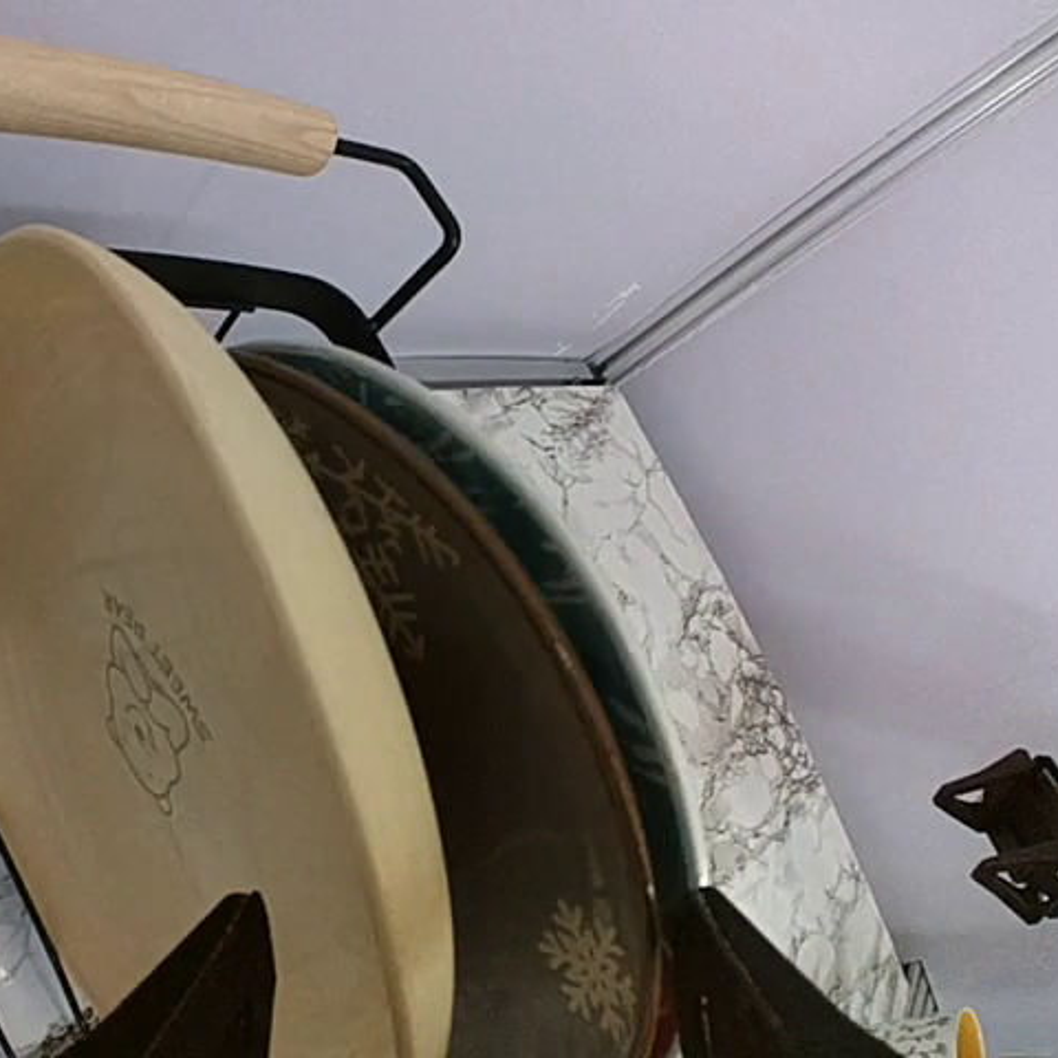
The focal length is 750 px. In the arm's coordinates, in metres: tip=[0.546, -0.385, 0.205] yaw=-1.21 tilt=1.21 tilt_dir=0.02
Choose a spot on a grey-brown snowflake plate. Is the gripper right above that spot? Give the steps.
Grey-brown snowflake plate: pixel (532, 794)
Going straight down, the gripper lands at: (111, 963)
Gap right in the image ~ 0.002 m
Gap up in the image ~ 0.019 m
Image right, in the arm's axes = (cos(yaw), sin(yaw)) = (cos(-1.21), sin(-1.21)) = (0.353, -0.936)
Image up, in the arm's axes = (-sin(yaw), cos(yaw)) = (0.936, 0.353)
Move = gap right * image right + gap up * image up = 0.002 * (0.353, -0.936) + 0.019 * (0.936, 0.353) = (0.018, 0.005) m
New position = tip + move = (0.546, -0.385) + (0.018, 0.005) = (0.564, -0.380) m
Length of the move = sqrt(0.018**2 + 0.005**2) = 0.019 m
Lined up (within 0.02 m)? 0.019 < 0.02, so yes
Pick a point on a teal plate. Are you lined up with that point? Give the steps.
Teal plate: pixel (391, 395)
Going straight down, the gripper lands at: (111, 963)
Gap right in the image ~ -0.028 m, after correcting for the viewing angle (in raw pixels, the point is right of the landing spot)
Gap up in the image ~ 0.077 m
Image right, in the arm's axes = (cos(yaw), sin(yaw)) = (cos(-1.21), sin(-1.21)) = (0.353, -0.936)
Image up, in the arm's axes = (-sin(yaw), cos(yaw)) = (0.936, 0.353)
Move = gap right * image right + gap up * image up = -0.028 * (0.353, -0.936) + 0.077 * (0.936, 0.353) = (0.062, 0.053) m
New position = tip + move = (0.546, -0.385) + (0.062, 0.053) = (0.608, -0.332) m
Length of the move = sqrt(0.062**2 + 0.053**2) = 0.082 m
Lined up (within 0.02 m)? 0.082 >= 0.02, so no
